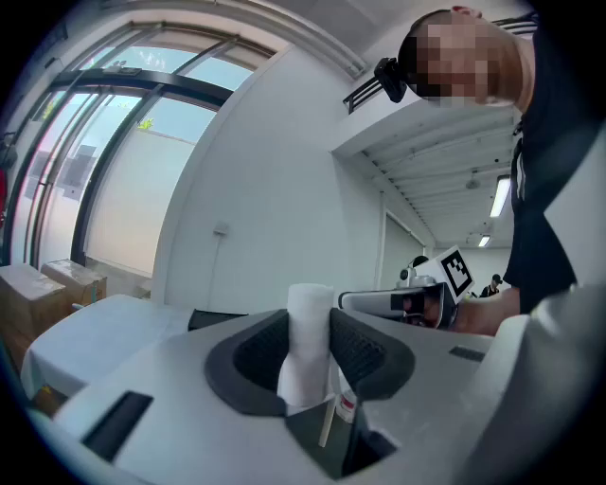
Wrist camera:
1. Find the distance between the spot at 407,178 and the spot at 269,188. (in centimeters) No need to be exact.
212 cm
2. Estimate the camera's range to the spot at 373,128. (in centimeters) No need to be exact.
106 cm
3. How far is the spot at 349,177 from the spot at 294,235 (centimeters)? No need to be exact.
107 cm
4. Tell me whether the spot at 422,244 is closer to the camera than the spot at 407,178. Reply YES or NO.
NO
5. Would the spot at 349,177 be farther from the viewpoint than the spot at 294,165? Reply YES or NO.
YES
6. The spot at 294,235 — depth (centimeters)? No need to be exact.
117 cm
